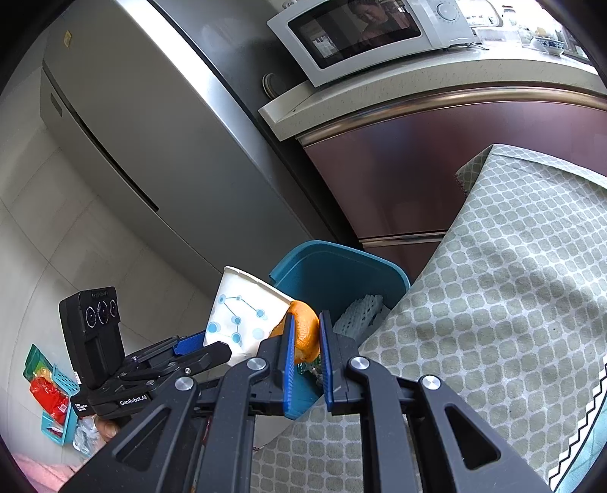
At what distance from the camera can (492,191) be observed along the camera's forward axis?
0.142 m

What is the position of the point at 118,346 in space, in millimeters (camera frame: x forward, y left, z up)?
(170, 190, -86)

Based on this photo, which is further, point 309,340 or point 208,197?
point 208,197

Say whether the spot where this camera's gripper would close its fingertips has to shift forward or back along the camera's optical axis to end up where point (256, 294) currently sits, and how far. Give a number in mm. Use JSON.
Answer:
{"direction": "forward", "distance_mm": 58}

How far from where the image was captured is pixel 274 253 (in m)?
0.630

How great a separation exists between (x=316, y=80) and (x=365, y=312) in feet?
1.814

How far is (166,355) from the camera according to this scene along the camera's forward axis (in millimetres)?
202

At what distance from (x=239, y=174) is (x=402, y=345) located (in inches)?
16.66

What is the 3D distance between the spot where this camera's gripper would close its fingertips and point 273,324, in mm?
61

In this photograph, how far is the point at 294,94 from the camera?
1.473ft

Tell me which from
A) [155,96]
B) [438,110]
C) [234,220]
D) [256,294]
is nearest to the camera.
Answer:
[256,294]

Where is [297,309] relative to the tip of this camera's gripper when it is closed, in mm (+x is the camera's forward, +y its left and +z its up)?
(-5, 5, 11)

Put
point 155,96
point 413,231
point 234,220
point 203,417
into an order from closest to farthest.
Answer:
1. point 203,417
2. point 155,96
3. point 413,231
4. point 234,220

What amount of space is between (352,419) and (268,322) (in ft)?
0.332

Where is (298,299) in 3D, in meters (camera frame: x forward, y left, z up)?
(0.345, 0.010, -0.054)

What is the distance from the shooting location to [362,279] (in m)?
0.291

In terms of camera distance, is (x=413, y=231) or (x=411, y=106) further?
(x=413, y=231)

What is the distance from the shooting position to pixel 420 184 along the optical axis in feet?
1.324

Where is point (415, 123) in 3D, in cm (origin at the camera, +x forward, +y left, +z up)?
(30.5, -18.3, 23.2)

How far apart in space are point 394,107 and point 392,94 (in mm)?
25

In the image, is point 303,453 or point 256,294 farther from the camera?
point 256,294

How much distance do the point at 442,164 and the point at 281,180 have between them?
0.318m

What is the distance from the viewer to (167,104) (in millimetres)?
313

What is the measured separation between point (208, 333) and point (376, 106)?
0.403m

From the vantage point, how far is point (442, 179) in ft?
1.212

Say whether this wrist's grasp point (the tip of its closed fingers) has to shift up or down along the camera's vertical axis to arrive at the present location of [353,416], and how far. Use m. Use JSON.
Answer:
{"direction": "down", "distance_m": 0.051}

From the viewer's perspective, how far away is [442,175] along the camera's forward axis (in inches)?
14.26
